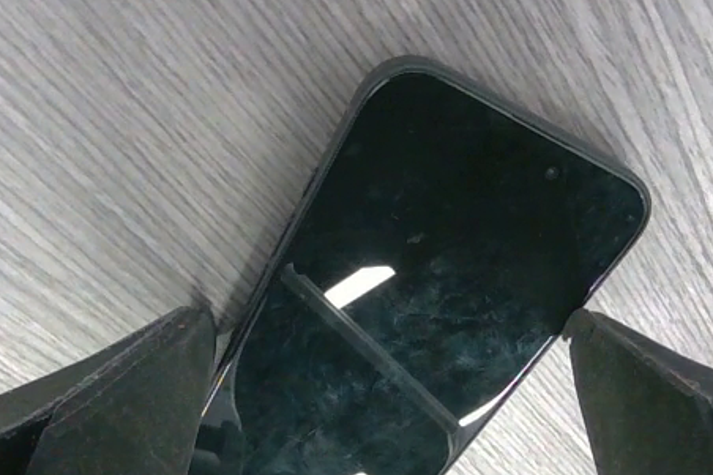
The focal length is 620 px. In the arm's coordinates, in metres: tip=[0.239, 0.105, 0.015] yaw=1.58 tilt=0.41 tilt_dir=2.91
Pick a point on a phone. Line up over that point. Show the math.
Phone: at (455, 228)
Going straight down, the gripper lands at: (391, 322)
Gap right in the image ≈ 0.014 m
Gap up in the image ≈ 0.026 m
Image right, in the arm's axes = (cos(yaw), sin(yaw)) = (cos(1.58), sin(1.58)) = (-0.009, 1.000)
Image up, in the arm's axes = (-sin(yaw), cos(yaw)) = (-1.000, -0.009)
Move = gap right · image right + gap up · image up = 0.014 · (-0.009, 1.000) + 0.026 · (-1.000, -0.009) = (-0.026, 0.014) m
Target = tip + move = (0.239, 0.105) + (-0.026, 0.014) = (0.213, 0.119) m
Distance to move = √((-0.026)² + 0.014²) = 0.030 m
Lined up already (within 0.02 m)? 0.030 ≥ 0.02, so no
